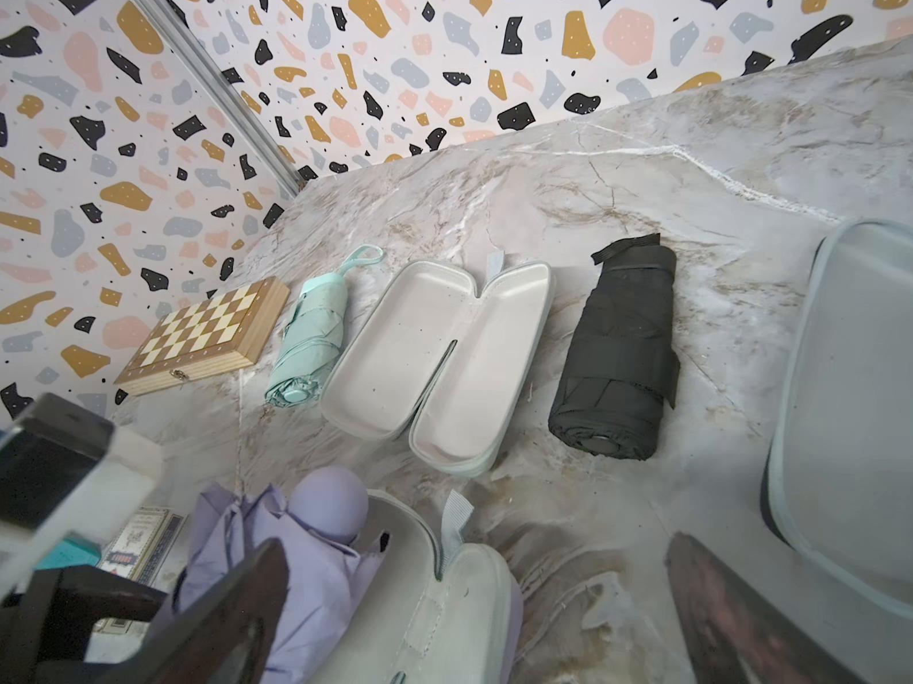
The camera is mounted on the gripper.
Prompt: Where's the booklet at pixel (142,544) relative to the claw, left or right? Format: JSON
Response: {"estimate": "left"}

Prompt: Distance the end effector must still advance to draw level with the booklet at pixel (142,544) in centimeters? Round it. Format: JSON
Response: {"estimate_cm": 16}

